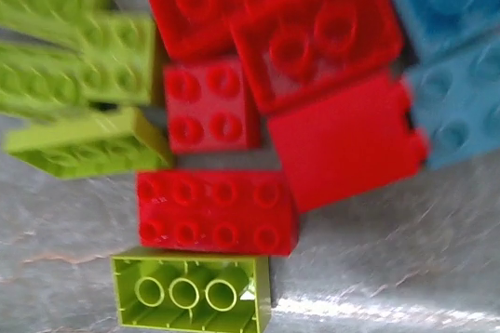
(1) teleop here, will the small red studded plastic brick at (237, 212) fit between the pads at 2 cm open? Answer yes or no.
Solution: No
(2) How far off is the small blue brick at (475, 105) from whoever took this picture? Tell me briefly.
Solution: About 10.9 cm.
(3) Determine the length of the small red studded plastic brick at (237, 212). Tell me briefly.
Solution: Best guess, 6.4 cm.
